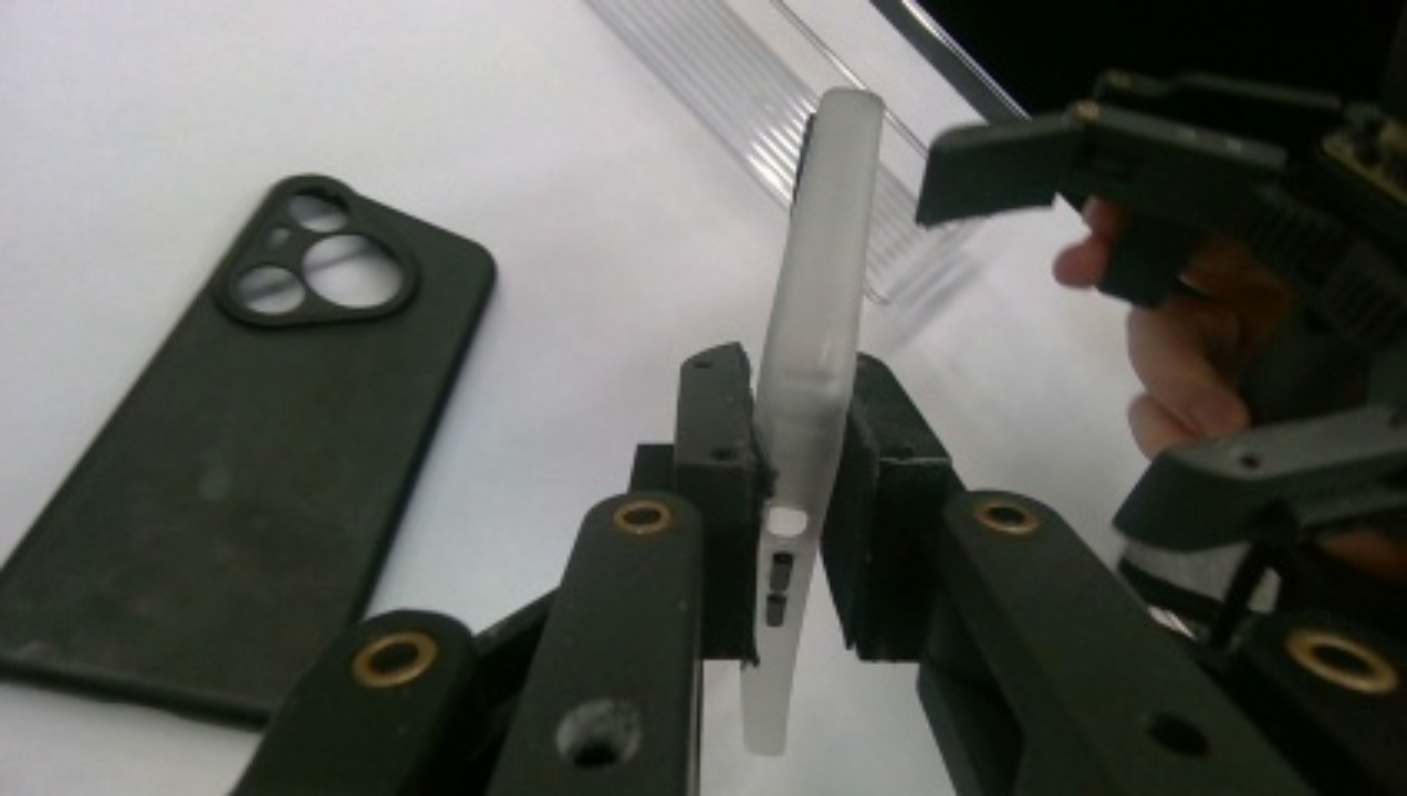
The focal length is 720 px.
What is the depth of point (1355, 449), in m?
0.12
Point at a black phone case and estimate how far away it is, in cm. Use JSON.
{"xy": [187, 575], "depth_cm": 17.8}
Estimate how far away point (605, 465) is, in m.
0.25
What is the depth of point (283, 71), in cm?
27.0
